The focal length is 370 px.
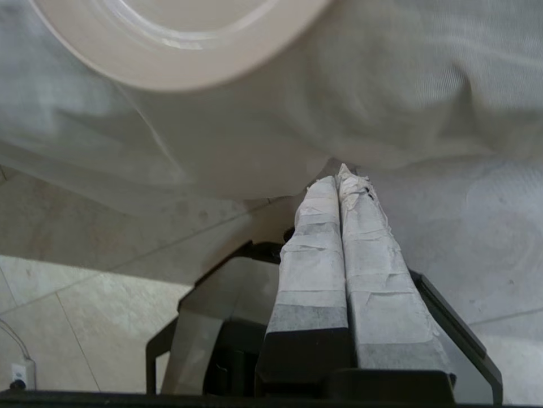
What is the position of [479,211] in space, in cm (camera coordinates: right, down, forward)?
(34.1, 1.2, 55.9)

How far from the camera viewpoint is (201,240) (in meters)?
0.811

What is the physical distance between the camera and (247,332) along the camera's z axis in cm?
49.7

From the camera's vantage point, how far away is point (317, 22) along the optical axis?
151 millimetres

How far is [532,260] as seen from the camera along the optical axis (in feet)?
1.763

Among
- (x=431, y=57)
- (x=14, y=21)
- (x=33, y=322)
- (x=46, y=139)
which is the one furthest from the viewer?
(x=33, y=322)

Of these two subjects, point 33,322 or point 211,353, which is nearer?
point 211,353

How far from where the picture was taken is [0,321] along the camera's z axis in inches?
46.97

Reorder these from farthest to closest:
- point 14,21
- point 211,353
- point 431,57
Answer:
point 211,353 → point 14,21 → point 431,57

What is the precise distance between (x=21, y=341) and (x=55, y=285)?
28.0cm

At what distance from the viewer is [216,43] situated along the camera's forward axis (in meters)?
0.173

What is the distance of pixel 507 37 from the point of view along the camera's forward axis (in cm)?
13.7

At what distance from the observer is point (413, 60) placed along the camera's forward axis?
0.502ft

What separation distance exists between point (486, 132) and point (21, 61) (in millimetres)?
270

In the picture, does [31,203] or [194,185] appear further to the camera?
[31,203]

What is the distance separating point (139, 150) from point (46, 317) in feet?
3.488

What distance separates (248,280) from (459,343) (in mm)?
266

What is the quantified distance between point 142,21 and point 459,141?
0.562 feet

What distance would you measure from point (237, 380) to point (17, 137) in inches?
15.95

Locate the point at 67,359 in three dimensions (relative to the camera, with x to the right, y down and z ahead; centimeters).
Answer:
(-58.0, 44.5, 109.2)

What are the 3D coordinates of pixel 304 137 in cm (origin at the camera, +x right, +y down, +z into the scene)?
(1.9, -3.7, 20.0)

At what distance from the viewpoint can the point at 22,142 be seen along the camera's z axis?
0.915 ft

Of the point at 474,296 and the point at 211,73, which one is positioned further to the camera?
the point at 474,296
